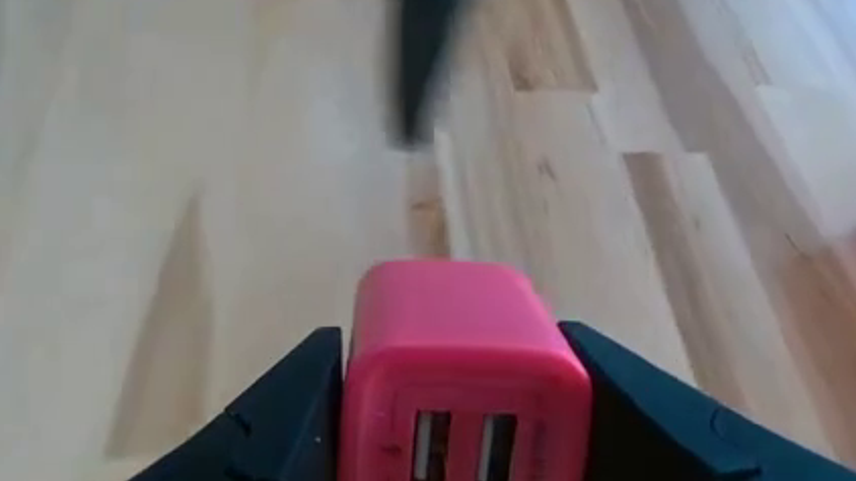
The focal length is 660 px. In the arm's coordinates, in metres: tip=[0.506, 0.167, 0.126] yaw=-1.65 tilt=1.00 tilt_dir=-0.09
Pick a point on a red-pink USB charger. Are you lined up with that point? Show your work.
Red-pink USB charger: pixel (469, 410)
Going straight down, the gripper lands at: (461, 346)
Gap right in the picture ≈ -0.002 m
Gap up in the picture ≈ -0.019 m
Picture right, in the arm's axes = (cos(yaw), sin(yaw)) = (cos(-1.65), sin(-1.65)) = (-0.079, -0.997)
Picture up, in the arm's axes = (-sin(yaw), cos(yaw)) = (0.997, -0.079)
Move = gap right × picture right + gap up × picture up = -0.002 × (-0.079, -0.997) + (-0.019) × (0.997, -0.079) = (-0.019, 0.003) m
New position = tip + move = (0.506, 0.167) + (-0.019, 0.003) = (0.487, 0.170) m
Distance to move = √((-0.019)² + 0.003²) = 0.019 m
Lined up (within 0.02 m)? 0.019 < 0.02, so yes
